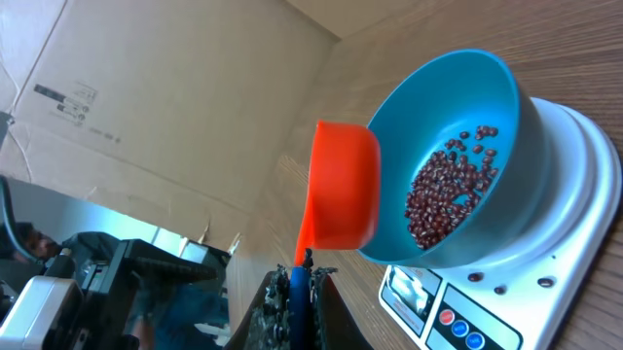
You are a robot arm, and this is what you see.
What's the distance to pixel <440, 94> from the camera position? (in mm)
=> Maybe 273 millimetres.
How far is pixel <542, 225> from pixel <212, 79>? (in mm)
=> Approximately 850 millimetres.
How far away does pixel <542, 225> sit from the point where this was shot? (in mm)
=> Somewhere near 193 millimetres.
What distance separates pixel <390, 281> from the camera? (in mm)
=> Roughly 320 millimetres.
